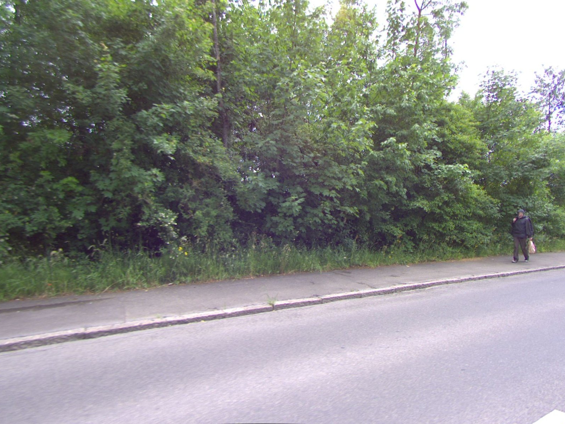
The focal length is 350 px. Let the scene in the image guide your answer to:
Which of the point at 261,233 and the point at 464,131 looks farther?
the point at 464,131

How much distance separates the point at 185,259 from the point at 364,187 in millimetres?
5319

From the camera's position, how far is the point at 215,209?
7360 millimetres

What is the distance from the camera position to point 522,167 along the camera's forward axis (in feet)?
41.5

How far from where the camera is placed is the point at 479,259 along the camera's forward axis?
1142 centimetres

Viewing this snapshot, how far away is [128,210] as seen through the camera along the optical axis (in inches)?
249

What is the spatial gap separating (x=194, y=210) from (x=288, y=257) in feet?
8.16

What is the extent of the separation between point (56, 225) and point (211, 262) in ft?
9.77

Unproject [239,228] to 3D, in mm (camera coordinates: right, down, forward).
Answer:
(-1123, 408, 8960)

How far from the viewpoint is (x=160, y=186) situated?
305 inches

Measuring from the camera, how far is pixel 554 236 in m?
16.1

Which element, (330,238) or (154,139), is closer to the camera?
(154,139)

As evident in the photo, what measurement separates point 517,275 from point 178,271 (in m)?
8.64

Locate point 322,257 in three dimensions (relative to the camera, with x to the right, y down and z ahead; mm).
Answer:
(1022, 1133, 9032)

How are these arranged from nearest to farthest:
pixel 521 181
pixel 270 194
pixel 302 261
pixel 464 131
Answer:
1. pixel 302 261
2. pixel 270 194
3. pixel 464 131
4. pixel 521 181

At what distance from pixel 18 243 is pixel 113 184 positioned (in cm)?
193

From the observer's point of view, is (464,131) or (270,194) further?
(464,131)

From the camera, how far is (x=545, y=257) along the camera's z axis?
12703 mm

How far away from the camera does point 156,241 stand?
797cm

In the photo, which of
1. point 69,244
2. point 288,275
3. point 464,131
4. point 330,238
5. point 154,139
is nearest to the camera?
point 154,139

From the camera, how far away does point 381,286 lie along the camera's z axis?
7.17 metres

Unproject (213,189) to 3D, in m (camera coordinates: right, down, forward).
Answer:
(-1.48, -0.46, 7.37)

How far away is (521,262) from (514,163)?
4.53 meters
